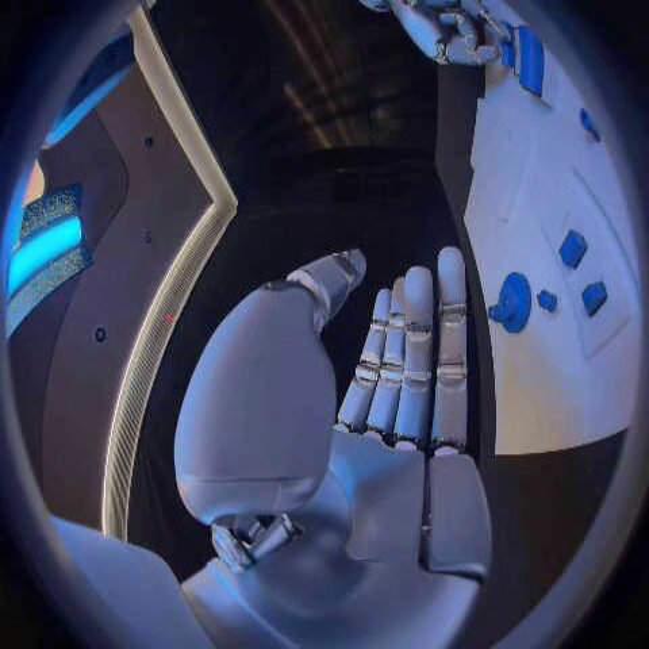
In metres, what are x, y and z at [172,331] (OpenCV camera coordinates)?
(-1.102, 0.042, 1.034)

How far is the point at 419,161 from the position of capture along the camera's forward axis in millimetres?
837

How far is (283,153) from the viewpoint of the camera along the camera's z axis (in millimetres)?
1062

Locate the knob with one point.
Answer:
(514, 302)

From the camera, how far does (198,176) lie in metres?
1.072

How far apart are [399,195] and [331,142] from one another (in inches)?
21.58

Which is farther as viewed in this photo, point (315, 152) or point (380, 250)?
point (315, 152)

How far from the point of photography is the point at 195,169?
104.1 cm

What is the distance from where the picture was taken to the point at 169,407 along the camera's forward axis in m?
0.828

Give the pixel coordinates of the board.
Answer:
(534, 367)

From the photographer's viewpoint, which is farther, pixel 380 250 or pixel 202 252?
pixel 202 252

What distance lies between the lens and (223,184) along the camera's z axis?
118.5cm

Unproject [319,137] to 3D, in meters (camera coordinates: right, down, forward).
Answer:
(-0.047, -0.957, 0.942)

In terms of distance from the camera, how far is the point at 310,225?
90.7cm

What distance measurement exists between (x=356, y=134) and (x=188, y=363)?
1467 mm

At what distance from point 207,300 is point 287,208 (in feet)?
2.202

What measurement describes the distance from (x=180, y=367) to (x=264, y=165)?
1.260 m

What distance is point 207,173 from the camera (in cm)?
108.7
